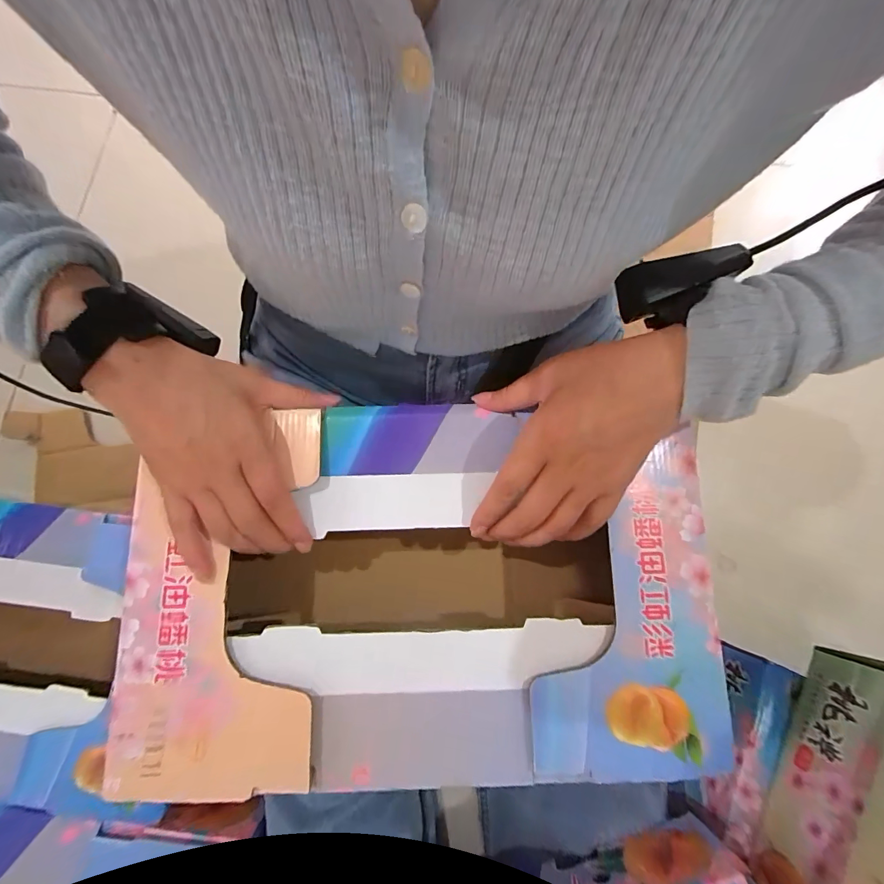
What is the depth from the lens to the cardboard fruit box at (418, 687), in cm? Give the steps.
Edges: (123, 612), (714, 588)
True size parallel to the image plane ~ 45.9 cm
Apparent size = sqrt((714 - 123)**2 + (612 - 588)**2) = 591 px
Focal length ~ 400 px
Distance = focal length * true size / apparent size = 400 * 45.9 / 591 = 31.1 cm
